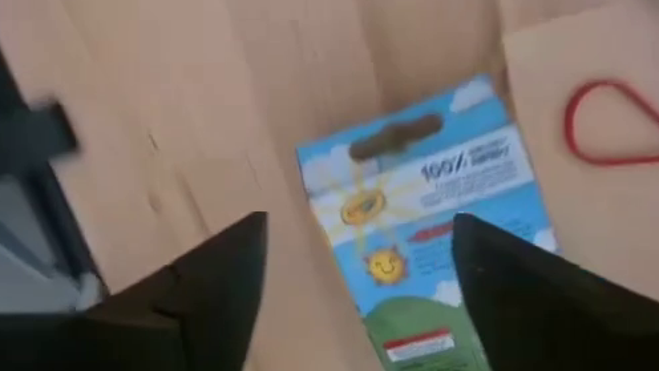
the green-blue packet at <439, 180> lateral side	right
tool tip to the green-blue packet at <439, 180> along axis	0.032 metres
